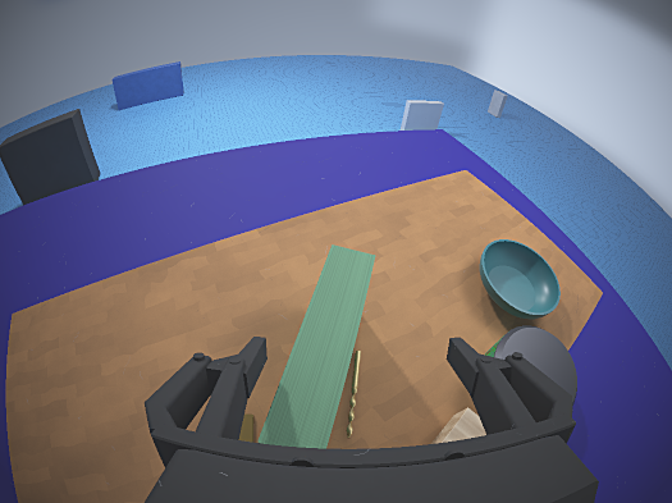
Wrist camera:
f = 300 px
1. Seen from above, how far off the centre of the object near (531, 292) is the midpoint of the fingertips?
0.203 m.
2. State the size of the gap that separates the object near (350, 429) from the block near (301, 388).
0.005 m.
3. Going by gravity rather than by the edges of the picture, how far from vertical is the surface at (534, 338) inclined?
90 deg.
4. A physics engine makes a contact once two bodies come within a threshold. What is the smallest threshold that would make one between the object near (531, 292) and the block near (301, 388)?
0.116 m.
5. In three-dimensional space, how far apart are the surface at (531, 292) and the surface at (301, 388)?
0.260 m.
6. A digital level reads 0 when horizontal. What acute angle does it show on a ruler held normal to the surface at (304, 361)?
90 deg.
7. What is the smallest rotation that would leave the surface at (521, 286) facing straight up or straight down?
0 deg.
